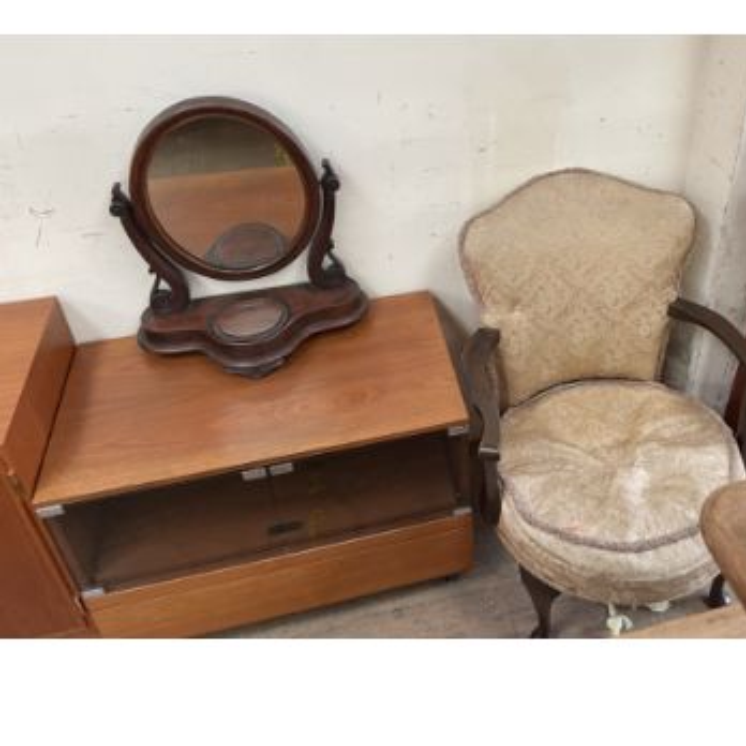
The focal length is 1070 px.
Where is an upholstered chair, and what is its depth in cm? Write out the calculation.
Position in the image: (597, 393)
Endpoints: (562, 174), (618, 620)
Span in the image = sqrt((618 - 562)^2 + (620 - 174)^2) = 450 px
Actual span: about 95.8 cm
Distance = focal length * actual span / span in the image = 1070 * 95.8 / 450 = 227.8 cm
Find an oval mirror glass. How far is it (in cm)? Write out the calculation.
Position in the image: (226, 194)
Endpoints: (159, 140), (290, 247)
Span in the image = sqrt((290 - 159)^2 + (247 - 140)^2) = 169 px
Actual span: about 34.2 cm
Distance = focal length * actual span / span in the image = 1070 * 34.2 / 169 = 216.5 cm
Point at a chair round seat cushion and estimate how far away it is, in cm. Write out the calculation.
Position in the image: (614, 487)
Endpoints: (500, 472), (742, 476)
Span in the image = sqrt((742 - 500)^2 + (476 - 472)^2) = 242 px
Actual span: about 48.0 cm
Distance = focal length * actual span / span in the image = 1070 * 48.0 / 242 = 212.2 cm
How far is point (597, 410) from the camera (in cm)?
232.7
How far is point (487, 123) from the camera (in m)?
2.264
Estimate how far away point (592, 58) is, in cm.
223.4
